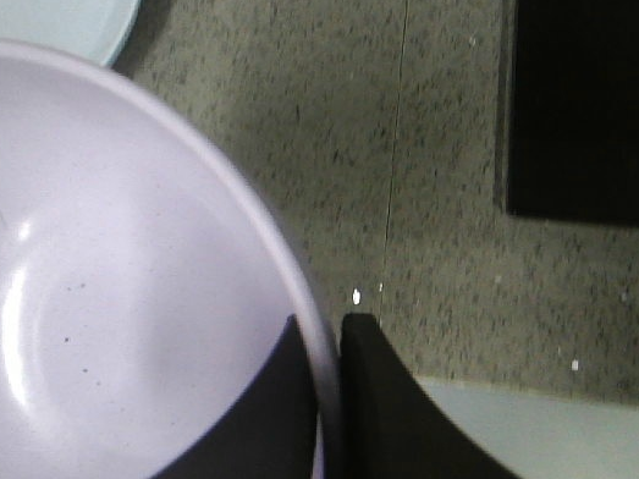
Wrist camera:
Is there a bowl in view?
Yes
